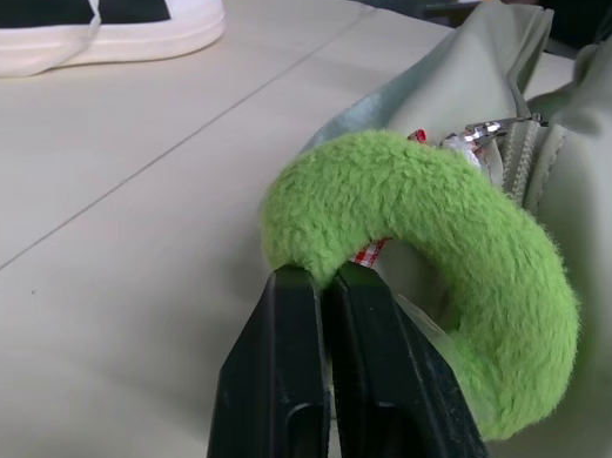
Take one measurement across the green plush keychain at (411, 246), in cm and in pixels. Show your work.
Real size ≈ 6.4 cm
Edges: (301, 156), (569, 375)
Size in pixels = √((569 − 301)² + (375 − 156)²) = 346 px
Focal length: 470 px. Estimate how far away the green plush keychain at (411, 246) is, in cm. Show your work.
Distance from the camera = focal length × real size ÷ size in pixels = 470 × 6.4 ÷ 346 = 8.7 cm
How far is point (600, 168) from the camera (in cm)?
10.7
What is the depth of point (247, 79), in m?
0.47
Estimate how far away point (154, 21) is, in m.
0.45
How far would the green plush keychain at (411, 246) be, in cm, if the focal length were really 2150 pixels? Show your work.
Distance from the camera = focal length × real size ÷ size in pixels = 2150 × 6.4 ÷ 346 = 39.8 cm
